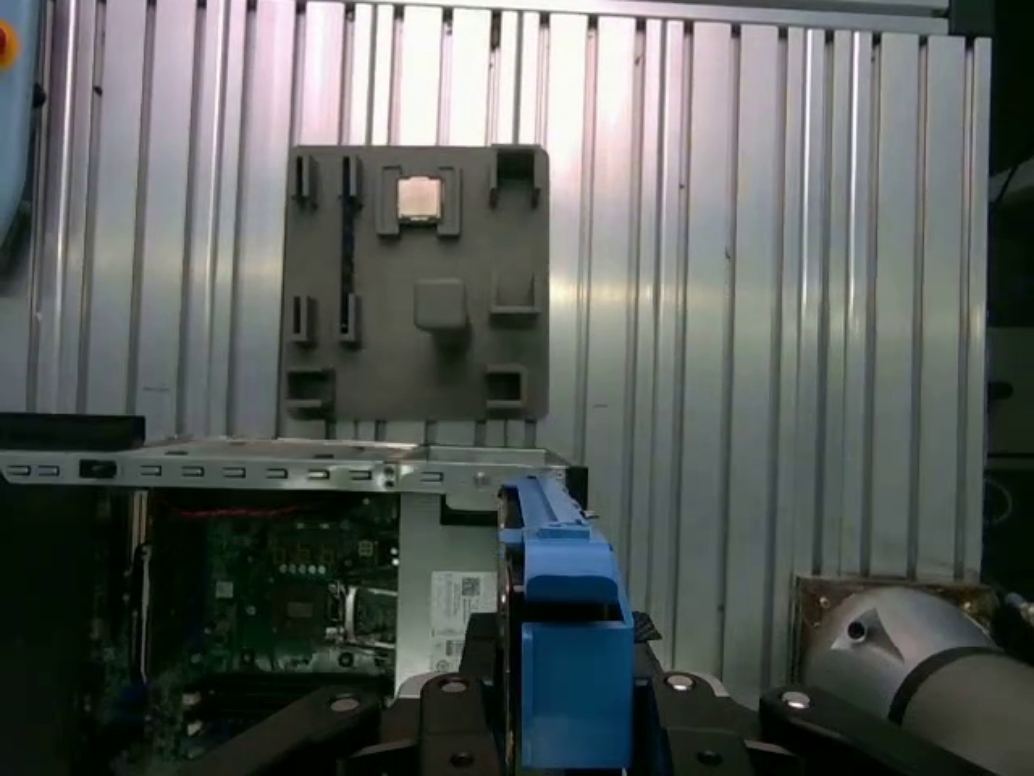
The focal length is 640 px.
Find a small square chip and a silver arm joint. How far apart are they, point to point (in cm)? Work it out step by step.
Small square chip: at (420, 198), depth ≈ 49.9 cm
Silver arm joint: at (905, 655), depth ≈ 44.1 cm
Offset across the image ≈ 48.1 cm
Depth offset = 49.9 - 44.1 = 5.8 cm
Straight-line distance = sqrt(offset across the image^2 + depth offset^2) = sqrt(48.1^2 + 5.8^2) = 48.4 cm
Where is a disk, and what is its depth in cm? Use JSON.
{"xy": [566, 623], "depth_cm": 12.1}
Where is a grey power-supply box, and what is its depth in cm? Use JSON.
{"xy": [456, 602], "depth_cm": 35.4}
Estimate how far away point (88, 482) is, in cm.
33.5
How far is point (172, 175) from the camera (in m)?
0.515
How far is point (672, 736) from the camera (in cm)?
9.7
